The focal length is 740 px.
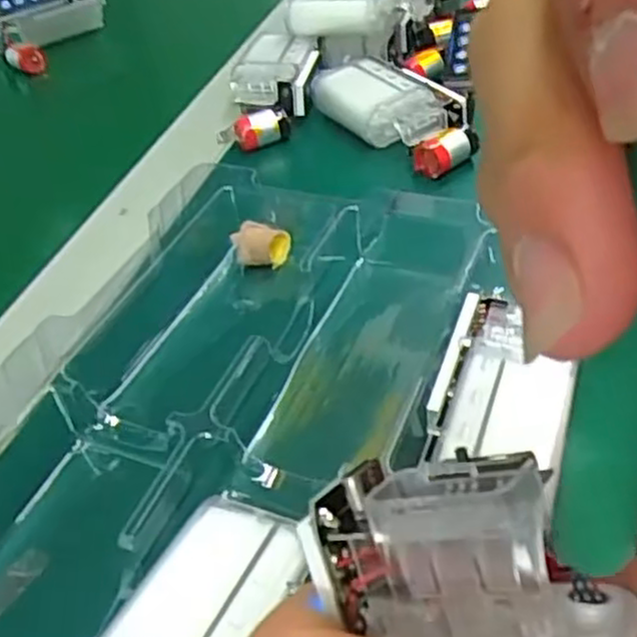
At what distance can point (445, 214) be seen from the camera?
285mm

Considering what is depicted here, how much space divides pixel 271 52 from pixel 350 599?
1.310 feet

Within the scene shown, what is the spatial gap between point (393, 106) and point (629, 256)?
298 millimetres

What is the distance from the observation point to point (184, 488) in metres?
0.23

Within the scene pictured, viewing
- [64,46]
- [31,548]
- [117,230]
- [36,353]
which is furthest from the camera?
[64,46]

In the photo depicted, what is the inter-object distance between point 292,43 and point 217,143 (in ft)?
0.30

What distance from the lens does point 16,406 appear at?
0.26 metres

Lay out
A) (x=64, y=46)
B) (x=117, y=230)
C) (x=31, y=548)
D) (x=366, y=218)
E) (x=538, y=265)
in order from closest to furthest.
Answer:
1. (x=538, y=265)
2. (x=31, y=548)
3. (x=366, y=218)
4. (x=117, y=230)
5. (x=64, y=46)

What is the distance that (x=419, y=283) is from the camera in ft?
1.00

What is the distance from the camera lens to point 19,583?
0.22 metres

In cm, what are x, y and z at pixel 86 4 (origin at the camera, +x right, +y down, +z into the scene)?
(-16.7, -22.6, 53.5)

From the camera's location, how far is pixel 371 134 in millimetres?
369

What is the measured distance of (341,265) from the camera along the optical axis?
31.0cm

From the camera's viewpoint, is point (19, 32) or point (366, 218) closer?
point (366, 218)

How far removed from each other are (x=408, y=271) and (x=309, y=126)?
0.430 ft

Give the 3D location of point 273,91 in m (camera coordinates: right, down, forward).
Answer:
(-0.023, -0.119, 0.389)

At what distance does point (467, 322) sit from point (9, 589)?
0.16m

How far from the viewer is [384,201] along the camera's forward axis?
0.29 meters

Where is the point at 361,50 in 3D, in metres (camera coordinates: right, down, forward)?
(0.024, -0.153, 0.424)

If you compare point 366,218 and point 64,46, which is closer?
point 366,218

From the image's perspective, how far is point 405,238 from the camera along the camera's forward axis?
0.29 m

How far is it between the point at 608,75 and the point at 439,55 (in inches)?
13.69
